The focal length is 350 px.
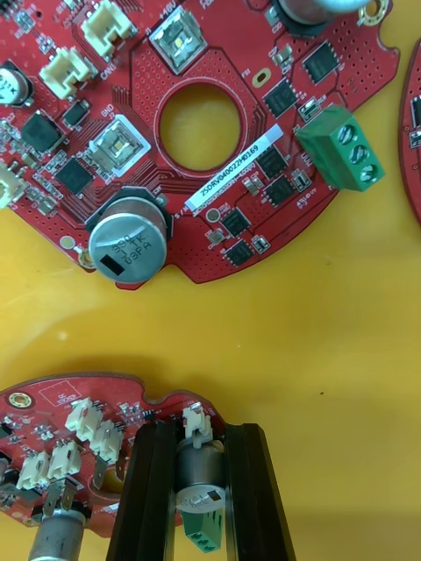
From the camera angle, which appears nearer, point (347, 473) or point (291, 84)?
point (291, 84)

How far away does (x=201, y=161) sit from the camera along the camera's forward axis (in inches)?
3.34

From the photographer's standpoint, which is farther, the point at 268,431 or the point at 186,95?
the point at 268,431

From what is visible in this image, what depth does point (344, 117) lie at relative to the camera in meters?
0.07

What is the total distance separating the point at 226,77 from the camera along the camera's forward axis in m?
0.07

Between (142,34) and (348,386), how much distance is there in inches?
4.48

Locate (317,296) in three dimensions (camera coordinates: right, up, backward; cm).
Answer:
(3.4, -0.7, -10.1)

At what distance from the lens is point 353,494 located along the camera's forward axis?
0.13m

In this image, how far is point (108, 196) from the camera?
0.08m

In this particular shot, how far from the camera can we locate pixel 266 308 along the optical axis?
0.10 meters

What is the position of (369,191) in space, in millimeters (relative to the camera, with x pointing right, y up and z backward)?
(44, 21, -90)

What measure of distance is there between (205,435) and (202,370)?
0.066 feet

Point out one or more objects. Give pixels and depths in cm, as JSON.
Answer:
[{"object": "circuit board", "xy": [53, 396], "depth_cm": 9.8}]

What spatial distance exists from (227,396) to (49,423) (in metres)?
0.06

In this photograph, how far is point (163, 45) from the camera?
0.220ft

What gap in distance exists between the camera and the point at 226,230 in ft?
0.29

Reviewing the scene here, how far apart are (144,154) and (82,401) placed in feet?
0.23

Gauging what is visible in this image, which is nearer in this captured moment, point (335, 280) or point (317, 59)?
point (317, 59)
